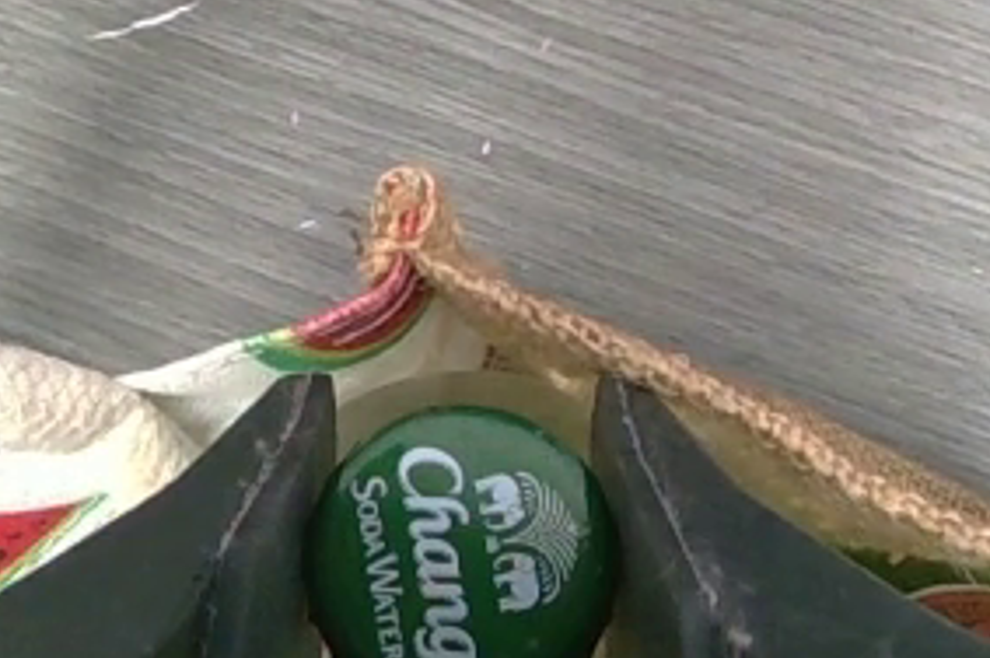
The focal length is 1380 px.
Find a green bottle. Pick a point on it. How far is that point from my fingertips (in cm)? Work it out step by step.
Where the fingertips would meet: pixel (461, 411), depth ≈ 14.9 cm
Green bottle: pixel (456, 544), depth ≈ 11.6 cm
Forward = object depth - fingertip depth = 11.6 - 14.9 = -3.3 cm
Right of the fingertips ≈ 0.0 cm
Down from the fingertips ≈ 0.7 cm
Distance = sqrt(forward^2 + right^2 + down^2) = sqrt((-3.3)^2 + 0.0^2 + 0.7^2) = 3.4 cm
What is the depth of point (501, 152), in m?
0.302
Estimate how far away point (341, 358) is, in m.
0.149
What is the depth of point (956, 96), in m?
0.302
